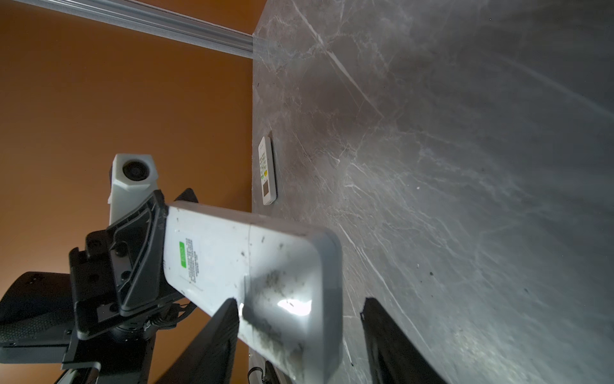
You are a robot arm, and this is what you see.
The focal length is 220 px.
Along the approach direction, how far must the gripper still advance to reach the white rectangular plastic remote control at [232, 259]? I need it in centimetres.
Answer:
1.3 cm.
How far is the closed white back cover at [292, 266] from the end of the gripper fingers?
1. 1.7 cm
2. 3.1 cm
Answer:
2
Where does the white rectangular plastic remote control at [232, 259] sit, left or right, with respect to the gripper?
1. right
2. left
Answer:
2
